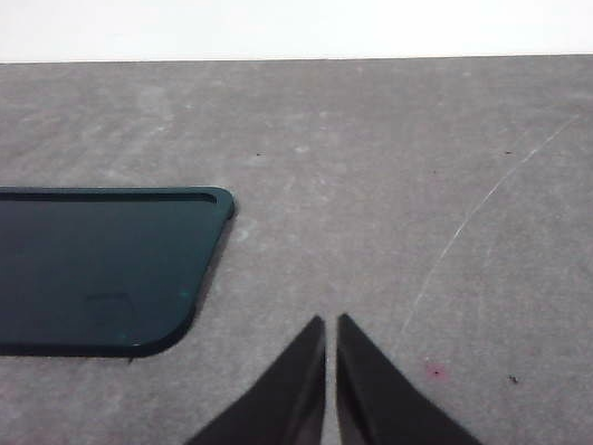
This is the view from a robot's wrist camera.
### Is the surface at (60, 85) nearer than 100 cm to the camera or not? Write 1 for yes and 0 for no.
1

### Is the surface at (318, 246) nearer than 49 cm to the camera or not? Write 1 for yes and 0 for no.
1

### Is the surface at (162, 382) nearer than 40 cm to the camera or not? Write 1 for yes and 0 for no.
1

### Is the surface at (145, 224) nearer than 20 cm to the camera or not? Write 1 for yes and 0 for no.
0

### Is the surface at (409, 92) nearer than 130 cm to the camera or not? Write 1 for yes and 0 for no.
1

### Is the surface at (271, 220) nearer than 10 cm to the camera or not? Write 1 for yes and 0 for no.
0

